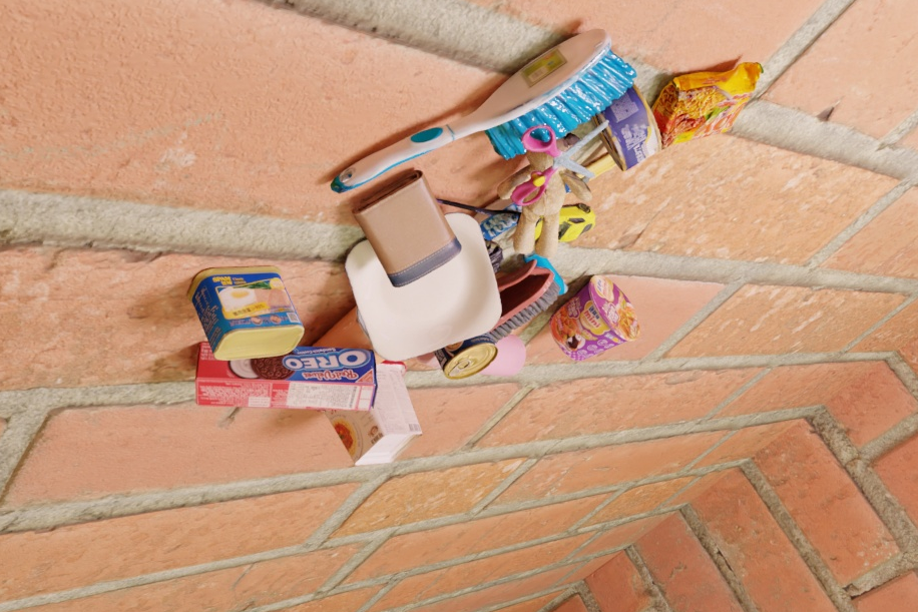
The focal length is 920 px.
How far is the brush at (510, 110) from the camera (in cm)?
92.5
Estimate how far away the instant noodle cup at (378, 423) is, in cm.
125.5
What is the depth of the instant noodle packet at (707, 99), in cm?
108.0
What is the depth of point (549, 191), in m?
1.00
